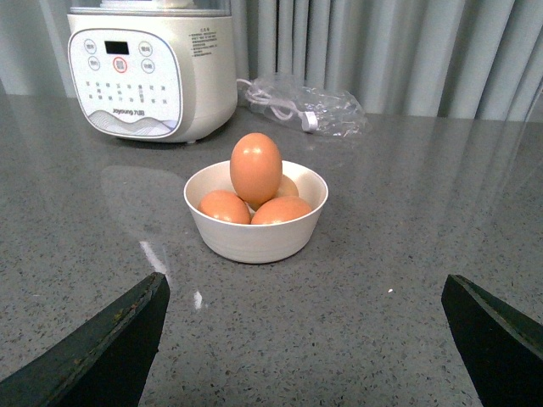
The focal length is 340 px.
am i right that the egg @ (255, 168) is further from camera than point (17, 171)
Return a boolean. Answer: false
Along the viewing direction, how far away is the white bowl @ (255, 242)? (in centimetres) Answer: 24.7cm, roughly.
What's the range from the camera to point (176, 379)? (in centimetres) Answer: 18.6cm, roughly.
